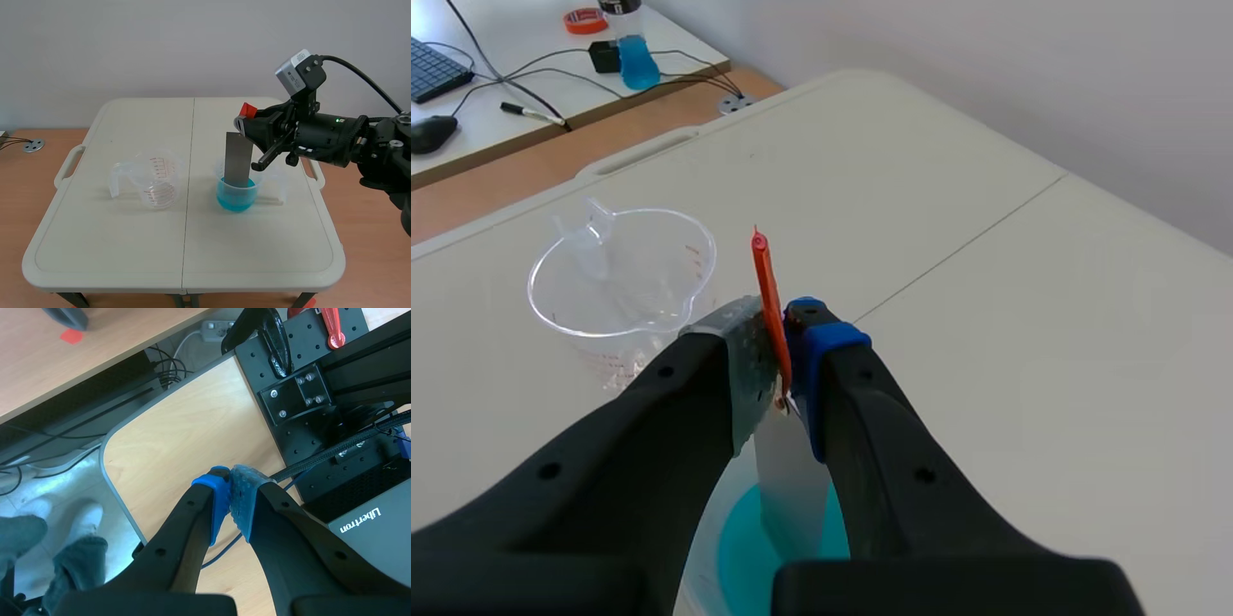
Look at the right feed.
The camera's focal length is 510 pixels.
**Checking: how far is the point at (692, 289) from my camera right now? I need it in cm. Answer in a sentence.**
The depth of the point at (692, 289) is 30.0 centimetres.

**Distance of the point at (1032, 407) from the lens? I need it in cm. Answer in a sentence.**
In this image, the depth of the point at (1032, 407) is roughly 30.5 centimetres.

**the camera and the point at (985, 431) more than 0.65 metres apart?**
No

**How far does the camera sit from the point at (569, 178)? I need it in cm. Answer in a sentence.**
The depth of the point at (569, 178) is 78.4 centimetres.

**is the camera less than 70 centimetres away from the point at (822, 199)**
Yes

